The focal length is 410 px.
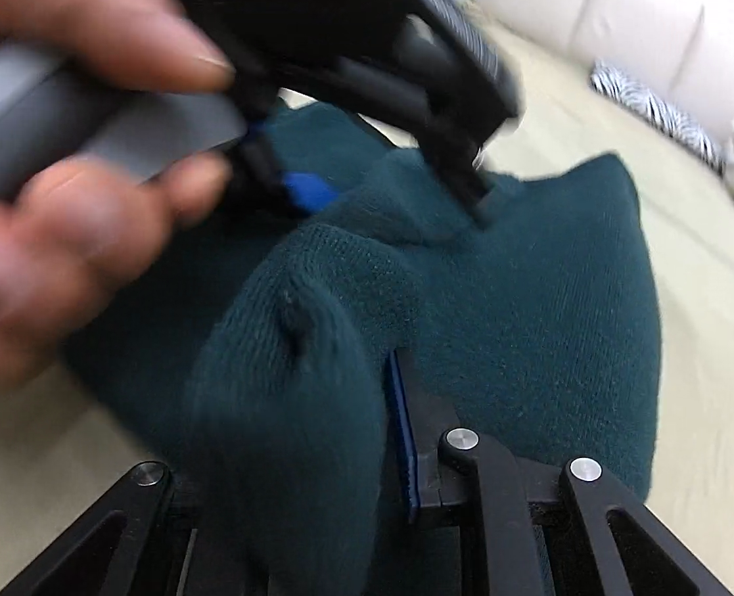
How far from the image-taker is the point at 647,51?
1.086m

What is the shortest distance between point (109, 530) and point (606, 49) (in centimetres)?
178.7

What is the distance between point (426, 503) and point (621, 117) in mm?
1160

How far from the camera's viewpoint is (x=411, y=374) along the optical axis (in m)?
0.098

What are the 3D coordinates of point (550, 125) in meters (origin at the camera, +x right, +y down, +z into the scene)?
(0.272, -0.249, 0.522)

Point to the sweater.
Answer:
(503, 307)

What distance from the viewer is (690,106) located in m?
1.095

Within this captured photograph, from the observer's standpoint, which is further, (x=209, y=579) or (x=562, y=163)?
(x=562, y=163)

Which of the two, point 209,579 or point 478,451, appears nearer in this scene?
point 209,579

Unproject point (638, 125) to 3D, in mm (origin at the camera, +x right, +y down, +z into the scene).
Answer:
(764, -463, 890)

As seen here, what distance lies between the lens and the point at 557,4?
46.35 inches

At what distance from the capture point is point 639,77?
1.161 meters

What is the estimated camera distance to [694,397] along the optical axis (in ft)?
0.744

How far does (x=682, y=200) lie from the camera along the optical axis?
54.4 cm

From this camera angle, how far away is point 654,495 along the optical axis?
169mm

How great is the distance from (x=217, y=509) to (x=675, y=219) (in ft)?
2.059

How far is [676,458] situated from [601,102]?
3.444 feet

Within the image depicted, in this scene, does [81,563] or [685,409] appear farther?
[685,409]
